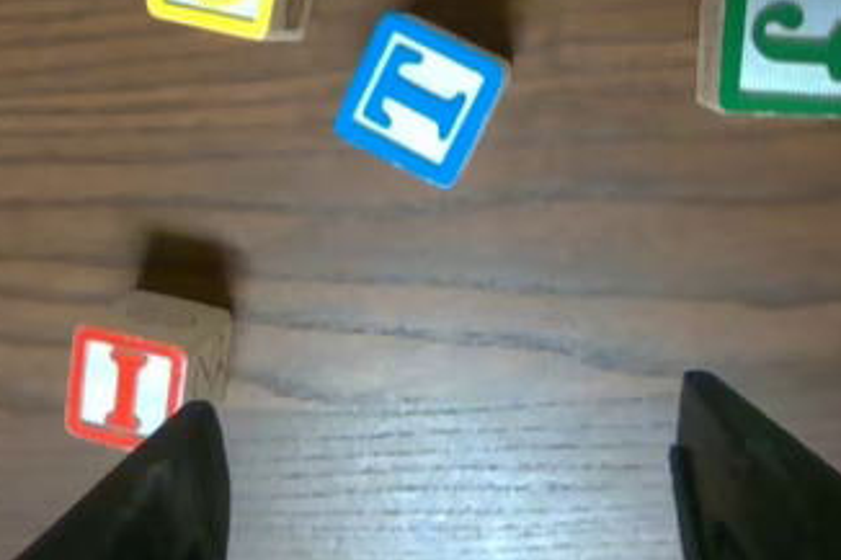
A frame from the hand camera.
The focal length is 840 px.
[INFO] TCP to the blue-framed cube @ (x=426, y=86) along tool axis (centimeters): 10
